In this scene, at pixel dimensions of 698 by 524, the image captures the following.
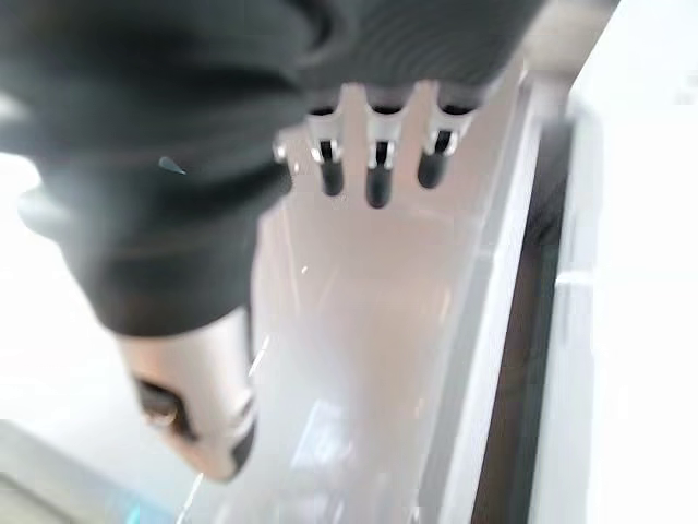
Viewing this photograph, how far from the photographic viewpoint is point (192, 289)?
0.212 ft

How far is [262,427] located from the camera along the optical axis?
0.983 ft

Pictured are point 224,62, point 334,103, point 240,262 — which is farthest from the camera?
point 334,103

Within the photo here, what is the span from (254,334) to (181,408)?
25.4 centimetres

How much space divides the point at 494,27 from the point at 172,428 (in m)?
0.107

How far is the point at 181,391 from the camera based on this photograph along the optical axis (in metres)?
0.073

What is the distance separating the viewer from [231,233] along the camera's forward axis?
0.063 m

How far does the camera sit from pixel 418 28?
0.204 ft

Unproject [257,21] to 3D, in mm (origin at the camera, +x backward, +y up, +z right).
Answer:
(-47, 35, -10)

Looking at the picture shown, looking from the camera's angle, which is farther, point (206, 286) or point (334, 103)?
point (334, 103)

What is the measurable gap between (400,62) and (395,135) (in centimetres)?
9.5

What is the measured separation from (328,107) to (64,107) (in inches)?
4.34

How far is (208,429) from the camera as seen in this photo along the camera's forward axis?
80 mm

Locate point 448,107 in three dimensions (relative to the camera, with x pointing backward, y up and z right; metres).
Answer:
(-0.133, 0.066, 0.045)

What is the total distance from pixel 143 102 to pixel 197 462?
80 mm

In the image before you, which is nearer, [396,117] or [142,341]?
[142,341]

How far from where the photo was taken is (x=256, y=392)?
307 mm

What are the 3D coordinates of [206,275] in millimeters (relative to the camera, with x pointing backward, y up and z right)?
(-64, 1, -24)

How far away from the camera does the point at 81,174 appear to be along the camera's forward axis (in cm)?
5.1

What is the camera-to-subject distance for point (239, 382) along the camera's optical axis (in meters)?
0.080

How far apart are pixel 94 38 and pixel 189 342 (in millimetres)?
50

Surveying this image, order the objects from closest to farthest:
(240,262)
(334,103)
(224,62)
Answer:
1. (224,62)
2. (240,262)
3. (334,103)

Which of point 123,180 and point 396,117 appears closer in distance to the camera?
point 123,180
